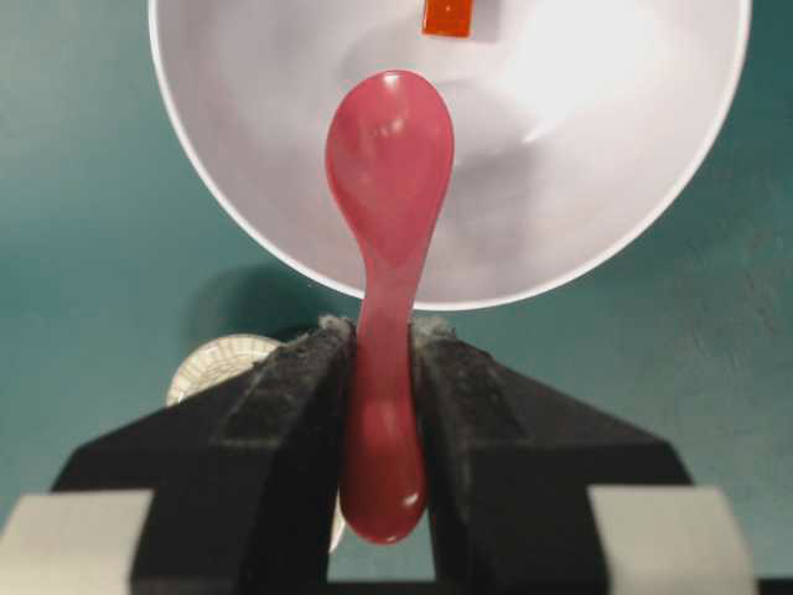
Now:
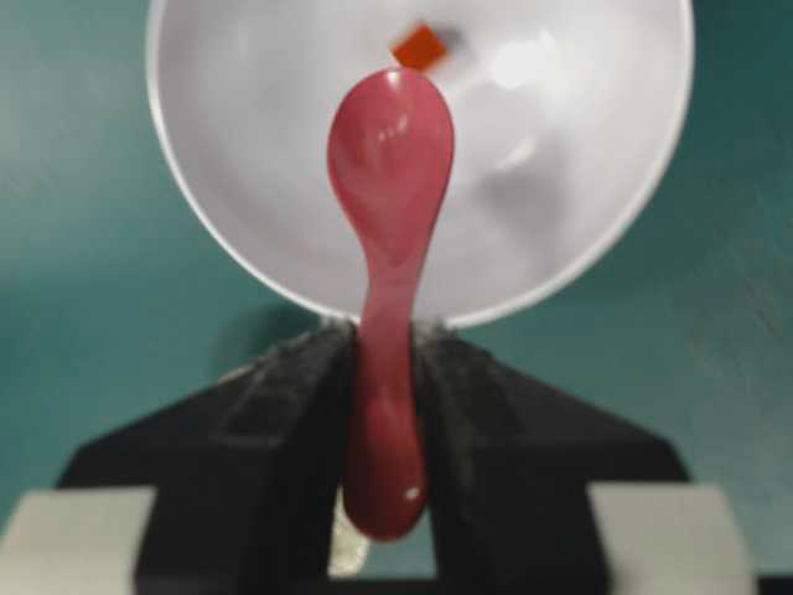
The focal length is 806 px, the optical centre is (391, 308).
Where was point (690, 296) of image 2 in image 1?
[692, 285]
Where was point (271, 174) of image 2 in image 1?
[271, 127]
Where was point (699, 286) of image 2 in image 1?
[701, 276]
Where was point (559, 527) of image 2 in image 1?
on the gripper
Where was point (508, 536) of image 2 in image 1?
on the gripper
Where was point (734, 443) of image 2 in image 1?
[719, 434]
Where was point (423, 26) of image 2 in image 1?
out of view
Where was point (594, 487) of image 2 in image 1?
on the gripper
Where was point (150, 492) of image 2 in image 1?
on the gripper
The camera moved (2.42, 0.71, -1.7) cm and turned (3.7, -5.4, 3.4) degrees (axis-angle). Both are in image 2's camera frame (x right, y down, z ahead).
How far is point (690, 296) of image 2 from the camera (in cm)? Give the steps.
Match in image 1: (692, 285)
Lens distortion: small
Without the rotation = (692, 285) rotated by (-3.7, 5.4, -3.4) degrees = (781, 316)
Shift in x = 781 − 690 = 91 px
Pixels from centre = 781 − 391 = 390 px
Depth = (focal length × move right − pixels from centre × move ahead) ÷ shift = (806 × 2.42 − 390 × (-1.7)) ÷ 91 = (1950.52 − (-663)) ÷ 91 = 2613.52 ÷ 91 = 28.7 cm
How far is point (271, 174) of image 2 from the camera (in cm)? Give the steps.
Match in image 1: (271, 127)
Lens distortion: small
Without the rotation = (271, 127) rotated by (-3.7, 5.4, -3.4) degrees = (340, 188)
Shift in x = 340 − 271 = 69 px
Pixels from centre = 340 − 391 = -51 px
Depth = (focal length × move right − pixels from centre × move ahead) ÷ shift = (806 × 2.42 − (-51) × (-1.7)) ÷ 69 = (1950.52 − 86.7) ÷ 69 = 1863.82 ÷ 69 = 27.0 cm
